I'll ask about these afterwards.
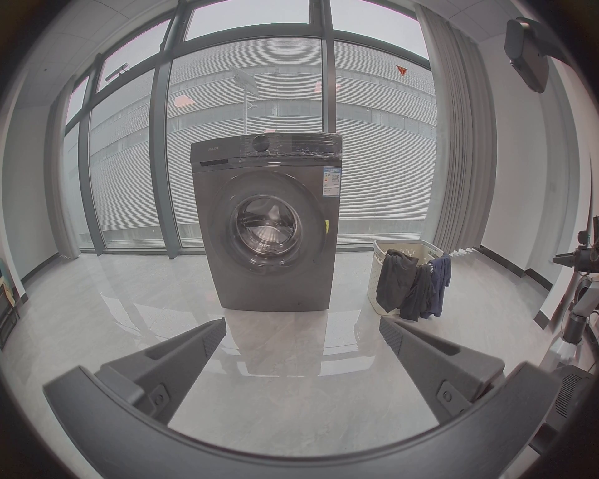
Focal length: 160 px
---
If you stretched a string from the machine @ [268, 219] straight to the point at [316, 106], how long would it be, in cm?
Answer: 109.5cm
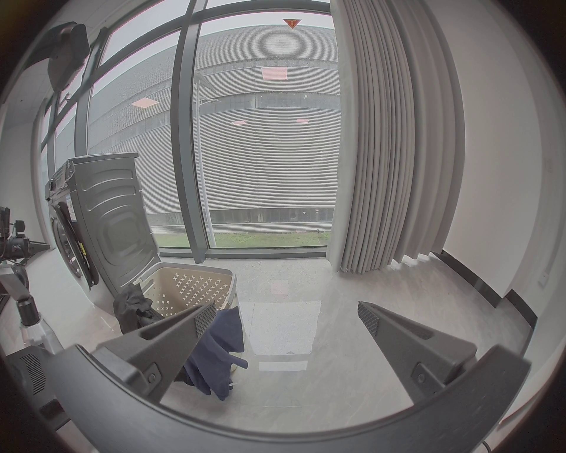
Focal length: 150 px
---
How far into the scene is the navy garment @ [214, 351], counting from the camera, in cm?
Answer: 29.3cm
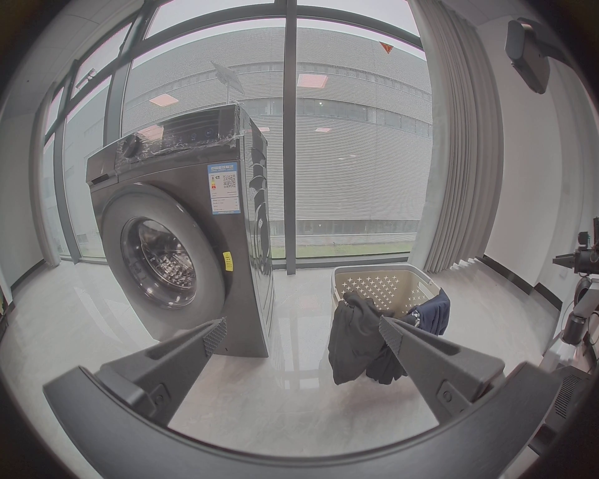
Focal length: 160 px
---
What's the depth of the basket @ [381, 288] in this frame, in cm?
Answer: 64.4cm
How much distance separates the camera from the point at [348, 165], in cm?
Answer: 104.9cm
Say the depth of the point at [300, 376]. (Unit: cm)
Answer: 50.3cm
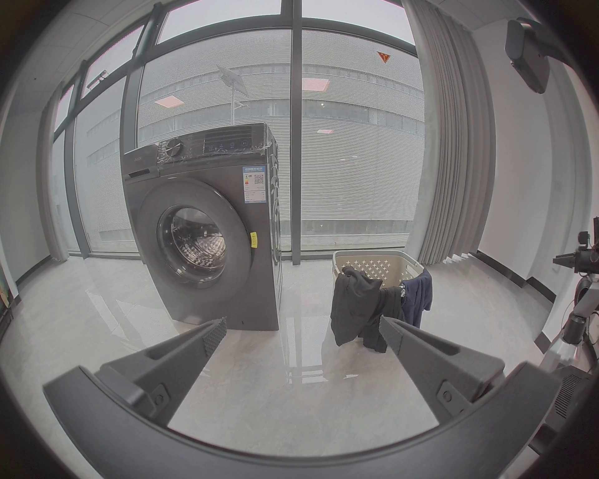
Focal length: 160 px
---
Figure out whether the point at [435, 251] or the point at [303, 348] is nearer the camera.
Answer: the point at [303, 348]
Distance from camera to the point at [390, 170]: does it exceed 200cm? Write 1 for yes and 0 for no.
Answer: 0
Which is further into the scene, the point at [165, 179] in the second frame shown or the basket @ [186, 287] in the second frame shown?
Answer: the point at [165, 179] in the second frame shown
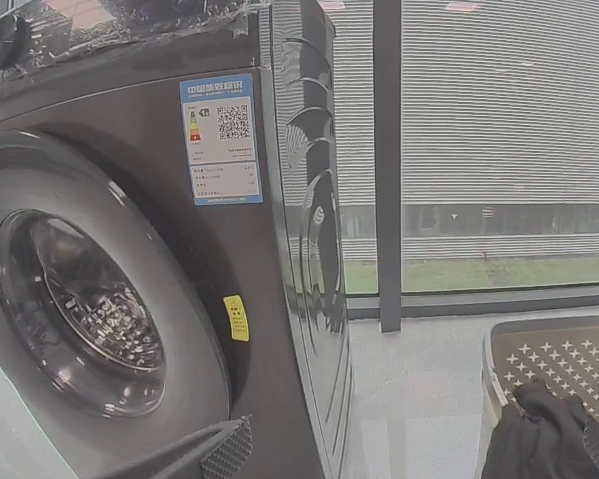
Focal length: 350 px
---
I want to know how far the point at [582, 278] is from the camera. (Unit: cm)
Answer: 102.3cm
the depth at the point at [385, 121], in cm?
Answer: 85.9cm
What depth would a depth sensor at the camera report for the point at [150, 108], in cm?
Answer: 31.0cm
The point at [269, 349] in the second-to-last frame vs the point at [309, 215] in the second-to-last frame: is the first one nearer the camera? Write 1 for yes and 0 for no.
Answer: 1
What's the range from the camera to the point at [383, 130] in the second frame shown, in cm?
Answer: 63.6cm
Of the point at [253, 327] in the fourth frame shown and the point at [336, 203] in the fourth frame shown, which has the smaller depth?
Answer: the point at [253, 327] in the fourth frame shown
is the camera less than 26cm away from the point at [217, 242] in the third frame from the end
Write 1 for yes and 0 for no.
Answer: 0
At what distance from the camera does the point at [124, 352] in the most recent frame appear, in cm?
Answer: 53.8cm
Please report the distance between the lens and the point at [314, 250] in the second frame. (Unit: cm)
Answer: 119.4cm
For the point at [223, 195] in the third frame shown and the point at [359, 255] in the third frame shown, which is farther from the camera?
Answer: the point at [359, 255] in the third frame shown
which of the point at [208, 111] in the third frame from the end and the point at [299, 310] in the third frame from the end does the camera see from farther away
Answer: the point at [299, 310] in the third frame from the end
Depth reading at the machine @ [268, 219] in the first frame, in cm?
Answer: 64.1cm
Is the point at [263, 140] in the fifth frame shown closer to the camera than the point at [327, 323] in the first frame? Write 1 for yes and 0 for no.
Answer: 1
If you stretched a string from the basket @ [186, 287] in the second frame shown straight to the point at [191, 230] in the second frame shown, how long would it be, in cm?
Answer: 54.2cm
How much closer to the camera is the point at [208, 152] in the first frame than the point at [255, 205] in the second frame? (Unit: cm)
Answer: 58.8cm
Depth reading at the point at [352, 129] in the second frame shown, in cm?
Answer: 65.9cm
